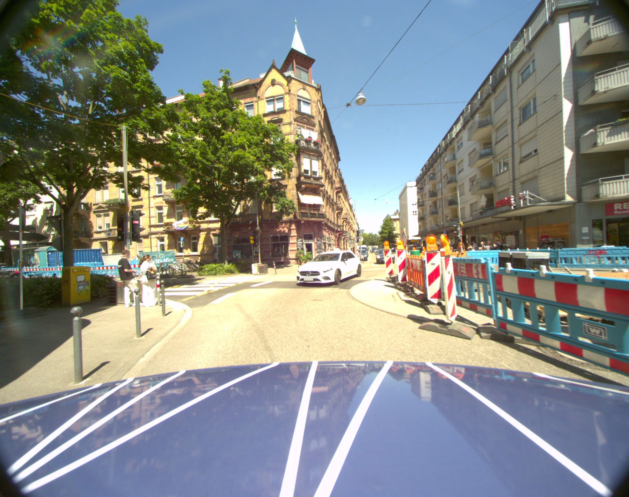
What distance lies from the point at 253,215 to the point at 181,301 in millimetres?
15574

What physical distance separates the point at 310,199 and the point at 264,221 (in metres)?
5.07

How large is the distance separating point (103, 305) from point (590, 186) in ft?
75.1

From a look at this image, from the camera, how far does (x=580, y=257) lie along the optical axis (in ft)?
34.4

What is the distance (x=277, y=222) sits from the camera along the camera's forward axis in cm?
2203

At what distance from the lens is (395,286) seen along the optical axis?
7.96m

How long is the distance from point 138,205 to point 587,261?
124ft

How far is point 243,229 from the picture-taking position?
23144 millimetres

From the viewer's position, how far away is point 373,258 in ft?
97.8

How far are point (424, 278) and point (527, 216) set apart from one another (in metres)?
17.2

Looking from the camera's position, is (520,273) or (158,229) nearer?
(520,273)

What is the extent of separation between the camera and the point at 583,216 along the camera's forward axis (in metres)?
12.2

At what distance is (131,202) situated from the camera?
87.6 feet

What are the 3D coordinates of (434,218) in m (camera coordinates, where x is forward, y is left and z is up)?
(38.51, -20.63, 5.60)

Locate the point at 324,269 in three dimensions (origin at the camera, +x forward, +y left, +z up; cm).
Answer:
(915, -35, -77)

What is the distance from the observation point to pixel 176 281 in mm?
14437

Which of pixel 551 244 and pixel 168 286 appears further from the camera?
pixel 551 244

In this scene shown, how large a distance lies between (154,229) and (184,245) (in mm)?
7333

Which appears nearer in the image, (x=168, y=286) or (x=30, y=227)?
(x=168, y=286)

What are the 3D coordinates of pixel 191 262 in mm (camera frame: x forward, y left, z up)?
(20795, 11692, -1112)

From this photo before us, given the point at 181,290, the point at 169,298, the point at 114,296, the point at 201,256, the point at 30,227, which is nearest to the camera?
the point at 114,296

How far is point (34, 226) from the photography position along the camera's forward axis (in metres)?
31.2

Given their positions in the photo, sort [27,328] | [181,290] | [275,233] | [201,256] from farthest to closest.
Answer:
1. [201,256]
2. [275,233]
3. [181,290]
4. [27,328]
